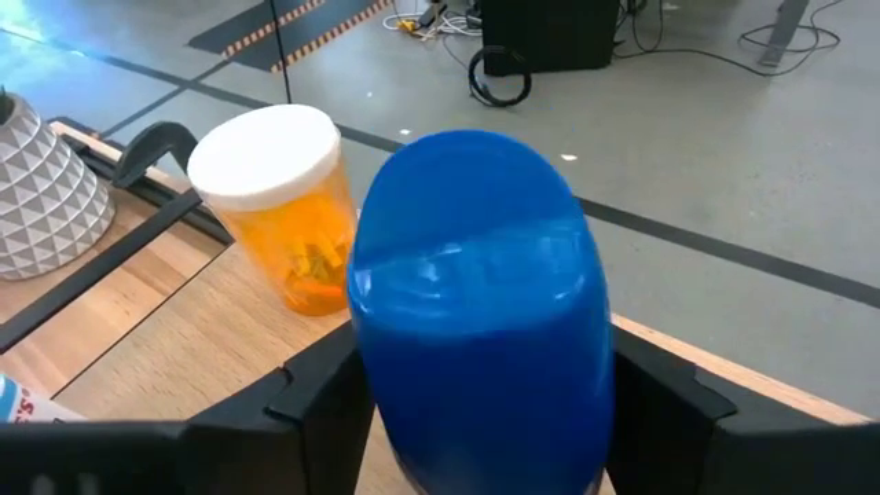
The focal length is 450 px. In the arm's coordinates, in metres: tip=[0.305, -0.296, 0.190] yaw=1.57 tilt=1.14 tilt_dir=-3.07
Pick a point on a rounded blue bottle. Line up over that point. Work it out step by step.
Rounded blue bottle: at (473, 303)
Where the gripper would land: (479, 326)
Gap right in the image: about 0.001 m
Gap up in the image: about -0.022 m, after correcting for the viewing angle (in raw pixels, the point is above the landing spot)
Image right, in the arm's axes = (cos(yaw), sin(yaw)) = (cos(1.57), sin(1.57)) = (0.001, 1.000)
Image up, in the arm's axes = (-sin(yaw), cos(yaw)) = (-1.000, 0.001)
Move = gap right * image right + gap up * image up = 0.001 * (0.001, 1.000) + (-0.022) * (-1.000, 0.001) = (0.022, 0.001) m
Target = tip + move = (0.305, -0.296) + (0.022, 0.001) = (0.327, -0.295) m
Length of the move = sqrt(0.022^2 + 0.001^2) = 0.022 m
Lined up to begin with (within 0.02 m)? 0.022 >= 0.02, so no
